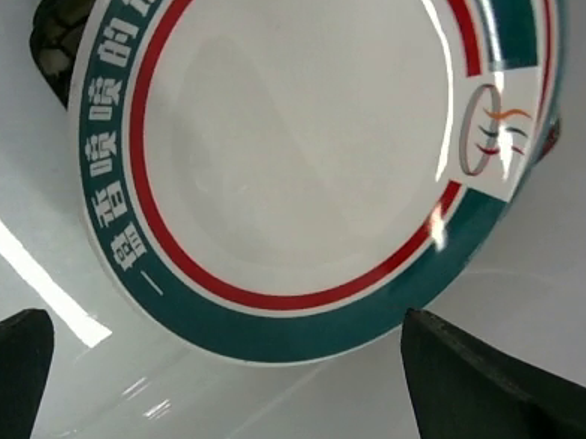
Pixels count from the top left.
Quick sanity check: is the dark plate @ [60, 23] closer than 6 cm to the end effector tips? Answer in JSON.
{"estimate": false}
